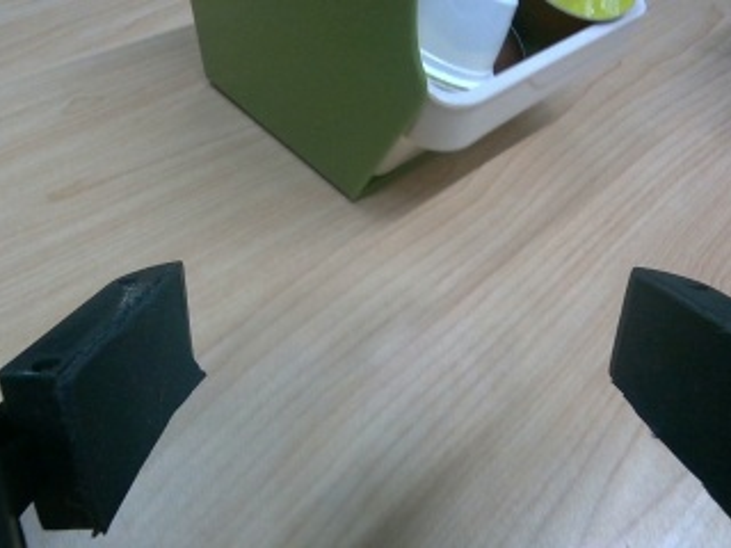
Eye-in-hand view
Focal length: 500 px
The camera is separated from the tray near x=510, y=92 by 16.7 centimeters.
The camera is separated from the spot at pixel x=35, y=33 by 28.2 centimeters.
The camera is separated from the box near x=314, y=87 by 18.7 centimeters.
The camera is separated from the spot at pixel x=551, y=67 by 17.6 centimeters.
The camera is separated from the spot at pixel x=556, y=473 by 14.8 centimeters.
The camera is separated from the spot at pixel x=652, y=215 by 21.9 centimeters.
